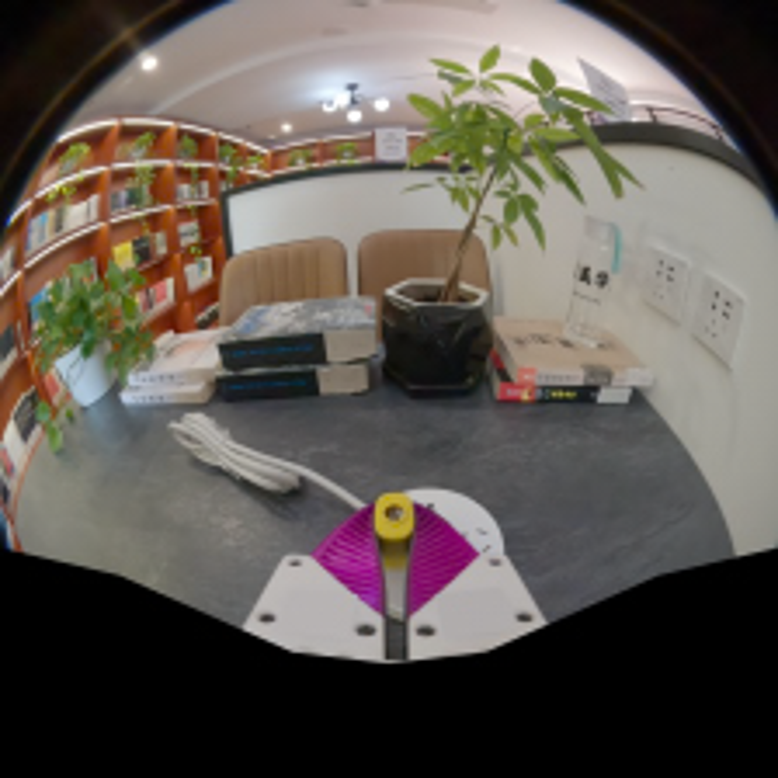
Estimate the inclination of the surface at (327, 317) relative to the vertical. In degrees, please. 88
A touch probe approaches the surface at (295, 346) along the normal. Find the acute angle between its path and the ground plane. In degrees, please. 4
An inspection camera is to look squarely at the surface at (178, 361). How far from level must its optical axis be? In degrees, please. 88
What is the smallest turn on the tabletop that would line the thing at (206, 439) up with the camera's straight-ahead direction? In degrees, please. 66
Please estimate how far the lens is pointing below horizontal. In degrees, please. 34
